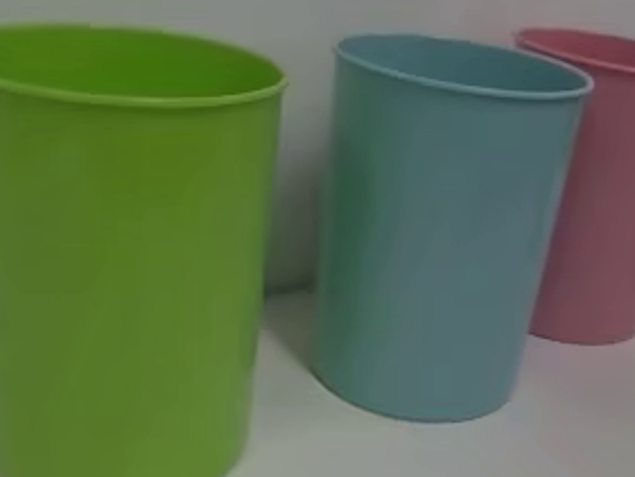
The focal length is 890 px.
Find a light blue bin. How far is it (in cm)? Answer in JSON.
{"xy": [439, 195], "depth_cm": 48.5}
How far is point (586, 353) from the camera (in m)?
0.667
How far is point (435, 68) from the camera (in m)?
0.614
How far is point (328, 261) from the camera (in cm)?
55.1
